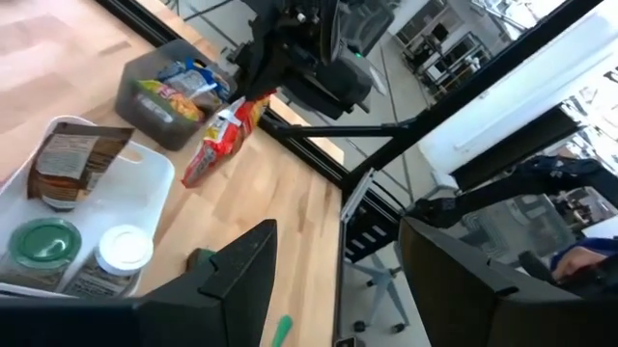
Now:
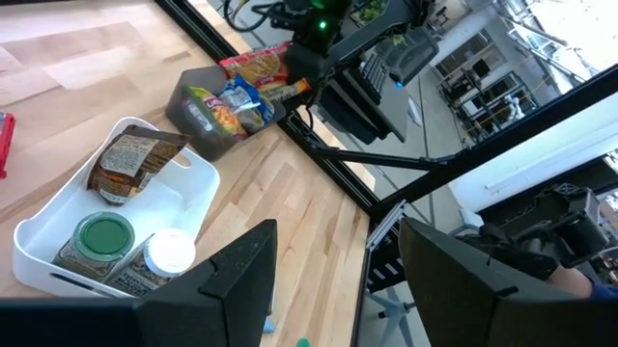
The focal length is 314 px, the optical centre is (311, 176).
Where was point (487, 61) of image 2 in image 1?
[445, 24]
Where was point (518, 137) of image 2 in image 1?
[472, 92]
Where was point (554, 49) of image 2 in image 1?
[507, 6]
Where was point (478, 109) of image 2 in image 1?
[441, 73]
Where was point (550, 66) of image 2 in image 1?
[505, 23]
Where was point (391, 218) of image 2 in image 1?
[362, 187]
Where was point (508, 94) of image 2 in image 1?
[468, 55]
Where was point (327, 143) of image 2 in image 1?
[289, 121]
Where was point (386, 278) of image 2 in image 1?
[366, 246]
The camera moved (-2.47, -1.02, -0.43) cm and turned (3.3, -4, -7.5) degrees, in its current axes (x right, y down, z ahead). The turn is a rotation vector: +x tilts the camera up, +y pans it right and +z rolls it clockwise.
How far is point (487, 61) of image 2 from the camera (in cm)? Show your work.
In image 1: (445, 24)
Lens distortion: small
Without the rotation = (445, 24) rotated by (-3.3, 4, 7.5) degrees = (486, 61)
Shift in x = 486 − 487 = -1 px, too small to triangulate
Depth by eye ≈ 466.9 cm
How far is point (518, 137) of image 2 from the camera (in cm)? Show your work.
In image 1: (472, 92)
Lens distortion: small
Without the rotation = (472, 92) rotated by (-3.3, 4, 7.5) degrees = (507, 132)
Shift in x = 507 − 518 = -11 px
Pixels from centre = 507 − 311 = 196 px
Depth = (focal length × move right − pixels from centre × move ahead) ÷ shift = (314 × (-2.47) − 196 × (-0.43)) ÷ (-11) = (-775.58 − (-84.28)) ÷ (-11) = -691.3 ÷ (-11) = 62.8 cm
